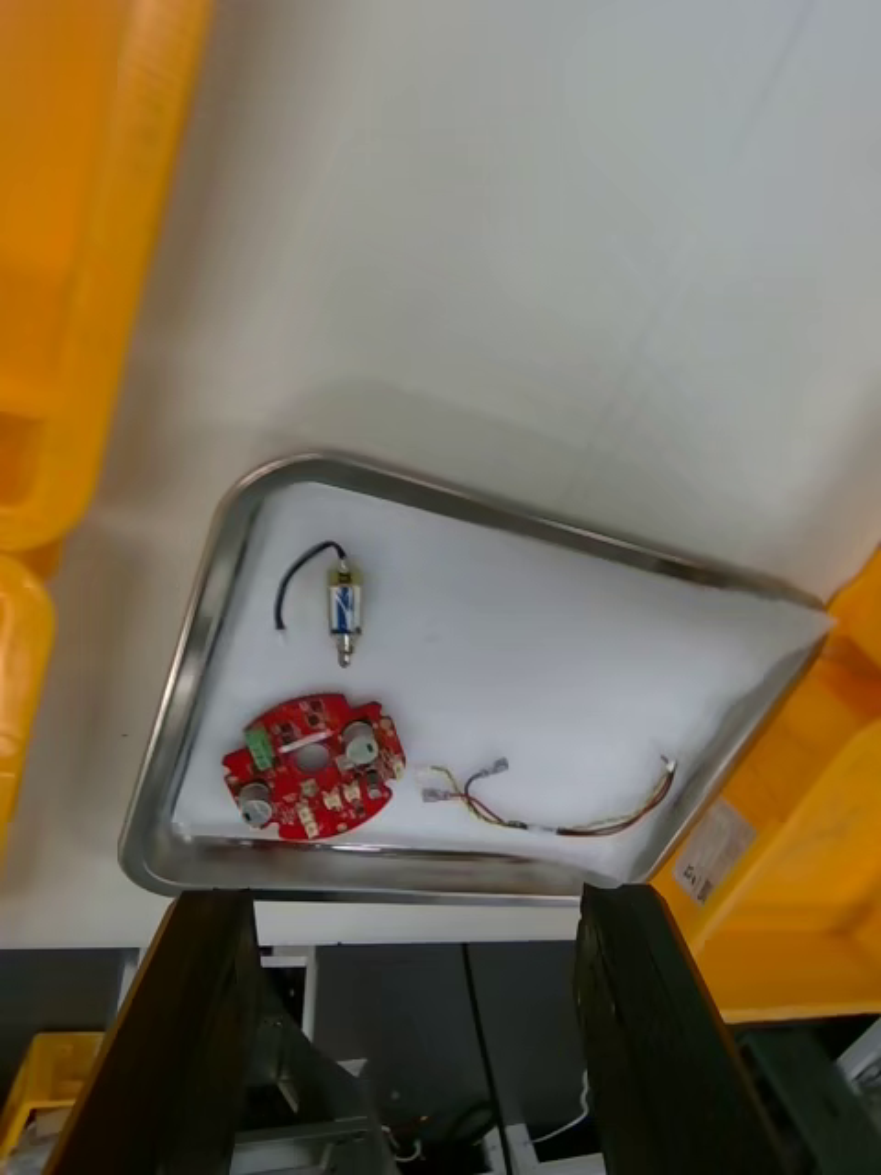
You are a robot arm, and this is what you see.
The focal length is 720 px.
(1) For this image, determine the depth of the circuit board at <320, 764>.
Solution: Its depth is about 38.2 cm.
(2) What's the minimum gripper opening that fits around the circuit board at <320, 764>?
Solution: About 8.9 cm, judging by the image.
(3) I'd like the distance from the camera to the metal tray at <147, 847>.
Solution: I'd say 36.3 cm.
